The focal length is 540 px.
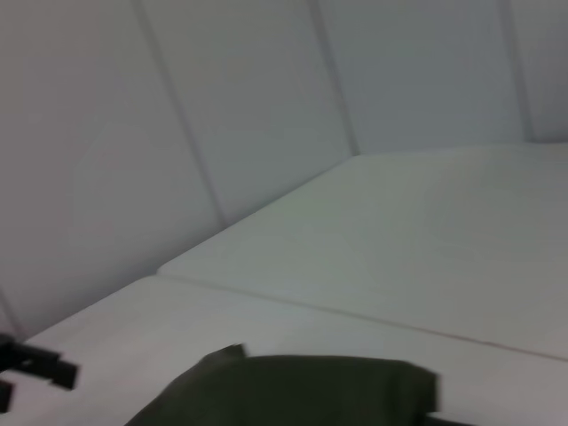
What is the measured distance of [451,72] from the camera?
961 mm

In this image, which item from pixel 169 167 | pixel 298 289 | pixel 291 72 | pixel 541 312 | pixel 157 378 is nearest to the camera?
pixel 541 312

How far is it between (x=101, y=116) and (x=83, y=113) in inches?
1.08

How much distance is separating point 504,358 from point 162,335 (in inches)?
15.49

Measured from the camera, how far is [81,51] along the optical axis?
2.670ft

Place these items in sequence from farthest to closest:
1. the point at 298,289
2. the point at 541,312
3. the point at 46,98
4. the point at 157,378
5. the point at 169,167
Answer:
the point at 169,167 → the point at 46,98 → the point at 298,289 → the point at 157,378 → the point at 541,312

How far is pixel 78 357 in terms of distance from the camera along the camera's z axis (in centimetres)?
66.8

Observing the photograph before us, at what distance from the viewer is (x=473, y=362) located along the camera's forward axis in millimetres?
443

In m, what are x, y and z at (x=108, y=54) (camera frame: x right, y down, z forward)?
(-0.281, -0.249, 0.841)

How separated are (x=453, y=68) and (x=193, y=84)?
45.7cm

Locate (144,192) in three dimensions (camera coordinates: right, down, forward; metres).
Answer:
(-0.243, -0.038, 0.901)

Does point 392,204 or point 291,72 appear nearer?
point 392,204

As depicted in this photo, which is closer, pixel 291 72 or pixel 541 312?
pixel 541 312

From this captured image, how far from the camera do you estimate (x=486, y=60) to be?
0.910 metres

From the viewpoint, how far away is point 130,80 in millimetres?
870

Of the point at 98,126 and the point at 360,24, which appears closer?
the point at 98,126

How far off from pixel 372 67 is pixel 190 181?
422 mm

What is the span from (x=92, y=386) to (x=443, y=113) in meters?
0.758

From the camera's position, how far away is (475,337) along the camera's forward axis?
0.473 m

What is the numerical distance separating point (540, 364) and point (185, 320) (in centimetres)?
41.3

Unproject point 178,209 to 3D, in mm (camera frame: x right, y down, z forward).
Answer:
(-195, -10, 945)

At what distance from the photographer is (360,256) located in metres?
0.701

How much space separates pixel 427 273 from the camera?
0.606m
